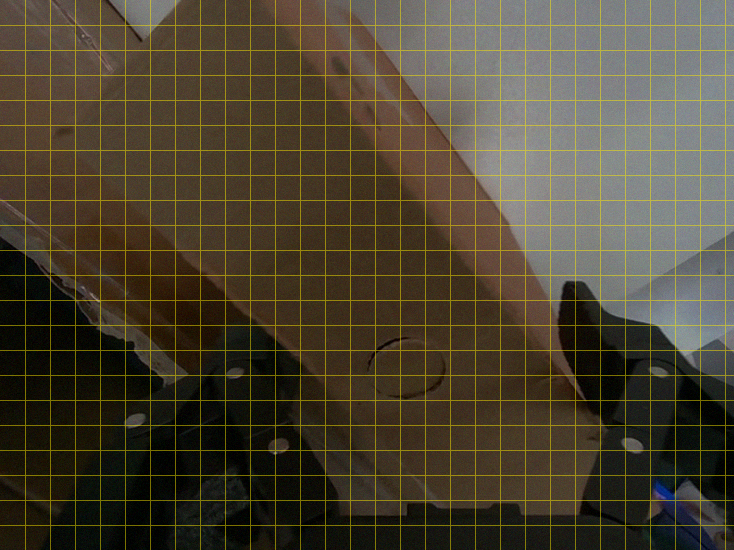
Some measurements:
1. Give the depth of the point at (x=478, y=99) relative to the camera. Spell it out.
thirty centimetres
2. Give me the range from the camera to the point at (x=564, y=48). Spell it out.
twenty-nine centimetres
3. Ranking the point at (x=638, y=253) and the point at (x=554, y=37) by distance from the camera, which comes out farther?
the point at (x=638, y=253)
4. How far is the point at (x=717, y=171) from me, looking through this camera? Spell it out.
thirty-two centimetres
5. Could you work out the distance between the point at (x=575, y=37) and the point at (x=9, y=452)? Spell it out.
forty-four centimetres
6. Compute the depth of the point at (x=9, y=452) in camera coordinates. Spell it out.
thirty-three centimetres
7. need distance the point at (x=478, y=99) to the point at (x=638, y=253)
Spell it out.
sixteen centimetres
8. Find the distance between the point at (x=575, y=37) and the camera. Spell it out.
twenty-nine centimetres
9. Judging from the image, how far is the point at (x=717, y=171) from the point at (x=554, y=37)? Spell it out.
fifteen centimetres
